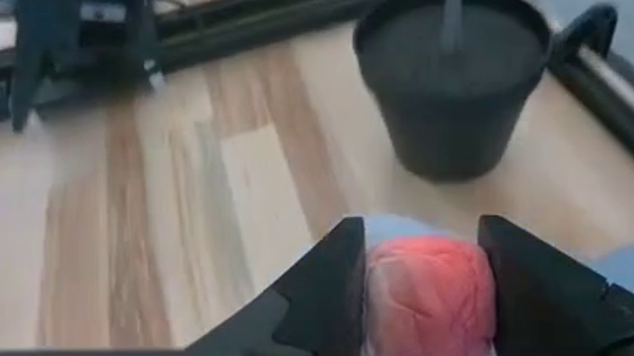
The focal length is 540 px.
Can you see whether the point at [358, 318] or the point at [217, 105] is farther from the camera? point at [217, 105]
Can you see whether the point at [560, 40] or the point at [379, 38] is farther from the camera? point at [560, 40]
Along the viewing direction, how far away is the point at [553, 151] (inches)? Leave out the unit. 14.7
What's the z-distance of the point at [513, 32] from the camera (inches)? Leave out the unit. 13.1
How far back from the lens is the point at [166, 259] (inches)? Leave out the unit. 14.5
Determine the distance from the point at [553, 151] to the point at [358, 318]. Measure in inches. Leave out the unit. 12.9
